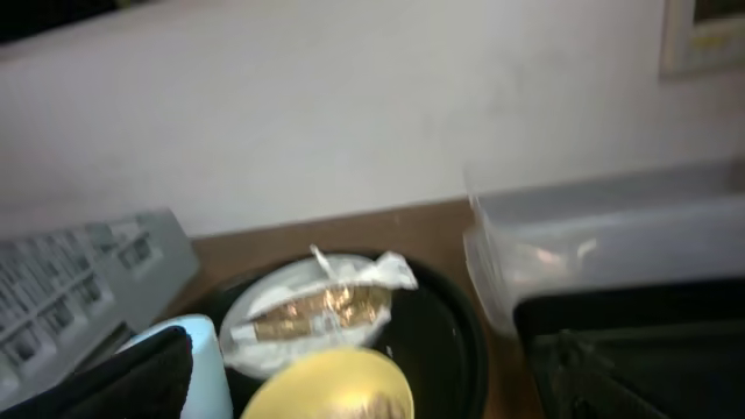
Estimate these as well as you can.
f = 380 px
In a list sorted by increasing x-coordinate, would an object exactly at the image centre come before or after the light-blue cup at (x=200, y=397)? After.
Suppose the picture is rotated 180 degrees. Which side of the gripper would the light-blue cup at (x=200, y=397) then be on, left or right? Right.
